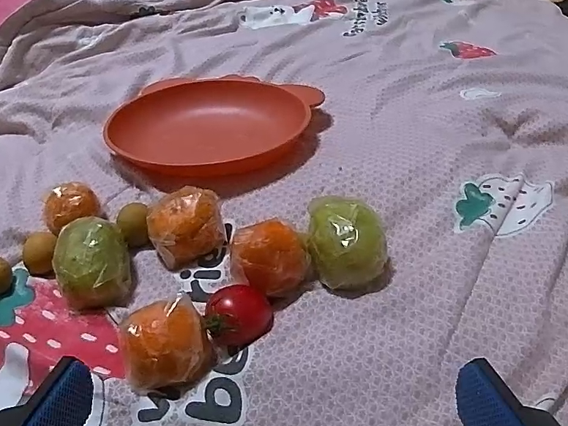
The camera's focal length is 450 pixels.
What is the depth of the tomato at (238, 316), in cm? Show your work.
Real size ≈ 2.9 cm
Opposite edges: (220, 289), (254, 341)
Apparent size = √((254 − 220)² + (341 − 289)²) = 62 px
Depth = focal length × real size ÷ apparent size = 450 × 2.9 ÷ 62 = 21.0 cm
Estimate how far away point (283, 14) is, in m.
0.576
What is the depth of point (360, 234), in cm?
21.4
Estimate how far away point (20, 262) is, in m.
0.255
